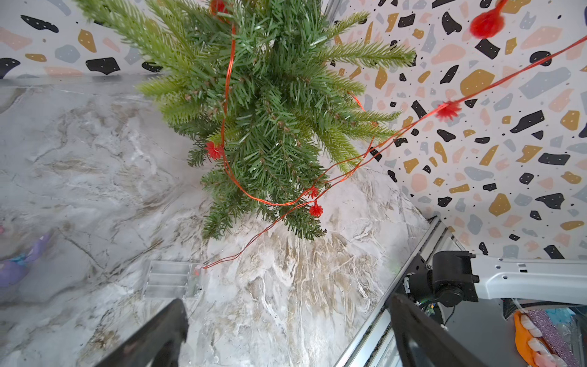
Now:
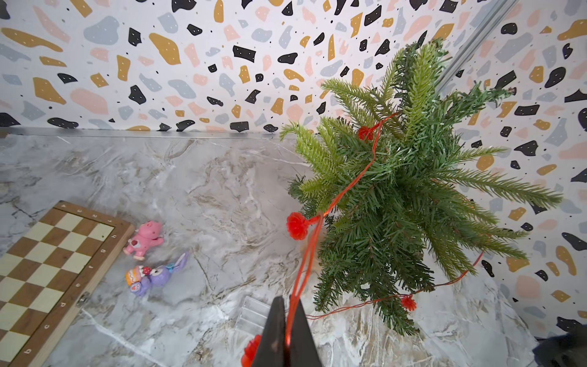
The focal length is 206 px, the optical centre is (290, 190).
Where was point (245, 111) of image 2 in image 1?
[102, 40]
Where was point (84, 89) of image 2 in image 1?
out of view
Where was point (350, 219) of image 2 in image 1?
[236, 134]
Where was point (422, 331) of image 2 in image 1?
[344, 238]
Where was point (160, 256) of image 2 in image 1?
[4, 250]
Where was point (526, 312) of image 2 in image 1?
[419, 202]
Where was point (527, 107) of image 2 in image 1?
[406, 18]
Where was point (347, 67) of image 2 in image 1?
out of view
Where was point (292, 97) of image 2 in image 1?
hidden
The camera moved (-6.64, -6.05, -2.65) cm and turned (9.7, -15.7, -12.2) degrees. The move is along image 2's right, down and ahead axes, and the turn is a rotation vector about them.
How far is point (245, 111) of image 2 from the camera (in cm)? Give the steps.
Match in image 1: (102, 40)
Lens distortion: small, but non-square pixels can throw off triangulation
Estimated depth ≈ 59.7 cm
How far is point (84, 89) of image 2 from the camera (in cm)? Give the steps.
Match in image 1: out of view, so can't triangulate
Estimated depth ≈ 43.2 cm
